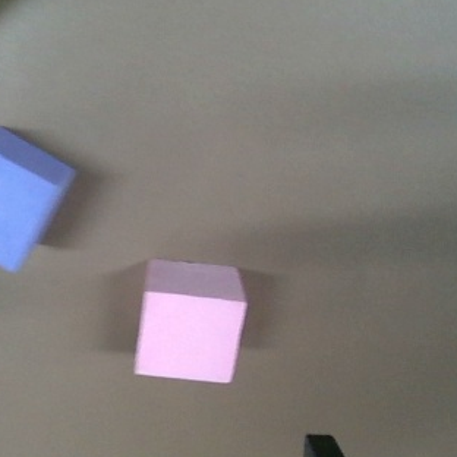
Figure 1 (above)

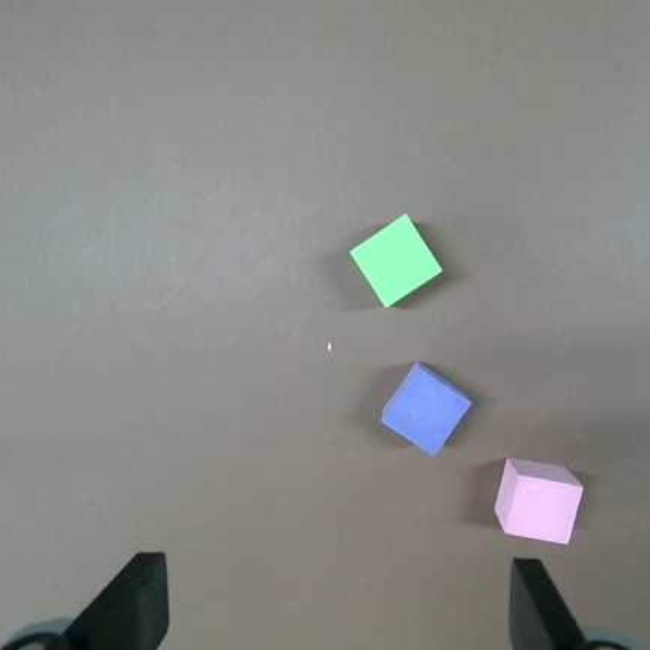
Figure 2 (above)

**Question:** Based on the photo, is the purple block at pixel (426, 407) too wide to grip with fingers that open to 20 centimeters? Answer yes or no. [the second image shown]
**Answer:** No.

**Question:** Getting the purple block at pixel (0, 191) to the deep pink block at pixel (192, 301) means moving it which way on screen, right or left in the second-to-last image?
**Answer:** Right.

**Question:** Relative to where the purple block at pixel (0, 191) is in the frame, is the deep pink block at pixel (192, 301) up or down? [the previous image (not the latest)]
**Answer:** Down.

